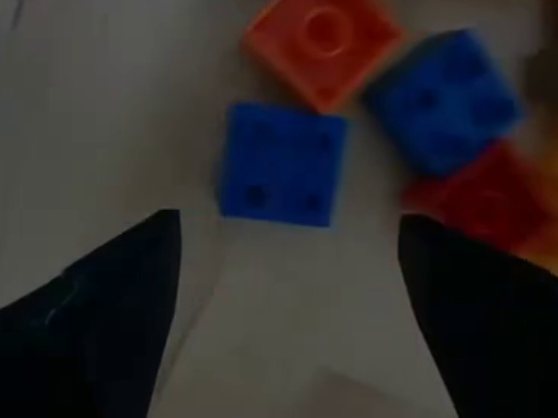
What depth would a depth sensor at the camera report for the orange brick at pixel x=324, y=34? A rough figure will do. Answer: Approximately 5 inches.
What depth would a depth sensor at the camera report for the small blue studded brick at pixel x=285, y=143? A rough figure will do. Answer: Approximately 5 inches.
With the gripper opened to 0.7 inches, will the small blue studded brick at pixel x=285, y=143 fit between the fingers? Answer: No.
